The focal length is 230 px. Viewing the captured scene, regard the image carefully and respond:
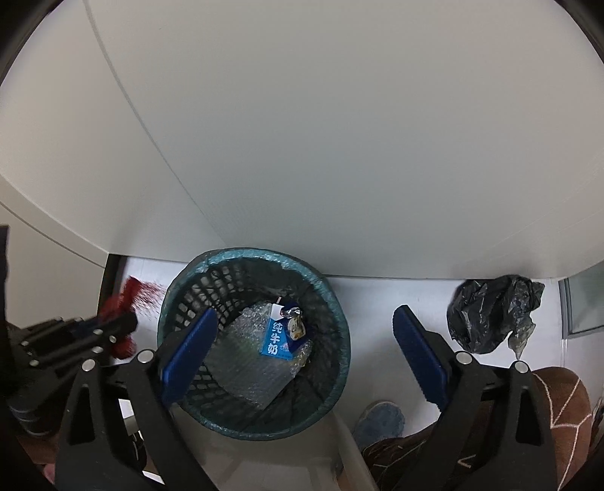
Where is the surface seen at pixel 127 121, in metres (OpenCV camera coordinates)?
(-0.132, -0.091, 0.113)

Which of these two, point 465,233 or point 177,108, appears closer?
point 177,108

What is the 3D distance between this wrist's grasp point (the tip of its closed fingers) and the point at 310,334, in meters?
0.34

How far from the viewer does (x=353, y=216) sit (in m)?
0.24

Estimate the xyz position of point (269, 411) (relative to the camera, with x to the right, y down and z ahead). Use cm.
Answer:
(-6.2, 26.4, 29.9)

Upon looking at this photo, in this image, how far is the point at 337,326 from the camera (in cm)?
28.7

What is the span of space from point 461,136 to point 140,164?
0.26 meters

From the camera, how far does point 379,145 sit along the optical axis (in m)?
0.14

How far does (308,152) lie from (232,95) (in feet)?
0.22

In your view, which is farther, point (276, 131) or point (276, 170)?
point (276, 170)

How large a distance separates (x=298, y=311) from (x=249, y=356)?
0.14 meters

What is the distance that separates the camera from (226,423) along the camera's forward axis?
0.788 ft

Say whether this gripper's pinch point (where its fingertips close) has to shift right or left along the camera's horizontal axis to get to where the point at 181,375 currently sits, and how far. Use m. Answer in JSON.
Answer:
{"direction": "left", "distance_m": 0.049}

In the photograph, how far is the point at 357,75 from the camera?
3.67 inches

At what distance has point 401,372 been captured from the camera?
484 mm

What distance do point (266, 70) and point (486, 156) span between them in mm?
159

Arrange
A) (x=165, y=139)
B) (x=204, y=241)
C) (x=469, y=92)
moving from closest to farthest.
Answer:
(x=469, y=92) < (x=165, y=139) < (x=204, y=241)

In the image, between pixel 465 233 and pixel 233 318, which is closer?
pixel 465 233

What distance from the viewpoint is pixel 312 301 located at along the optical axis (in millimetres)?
345

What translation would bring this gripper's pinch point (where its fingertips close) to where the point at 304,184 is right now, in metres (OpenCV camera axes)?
(-0.004, -0.088, 0.061)

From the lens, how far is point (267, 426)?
0.25m

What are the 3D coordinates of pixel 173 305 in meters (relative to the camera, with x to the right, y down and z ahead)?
(-0.199, 0.089, 0.297)

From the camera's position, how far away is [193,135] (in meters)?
0.14

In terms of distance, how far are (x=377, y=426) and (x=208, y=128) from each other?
59.0 centimetres

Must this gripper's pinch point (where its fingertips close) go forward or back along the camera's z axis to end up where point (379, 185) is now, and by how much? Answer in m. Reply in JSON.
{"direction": "forward", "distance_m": 0.053}

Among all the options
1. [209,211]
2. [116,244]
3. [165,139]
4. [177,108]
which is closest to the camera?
[177,108]

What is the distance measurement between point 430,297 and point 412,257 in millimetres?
290
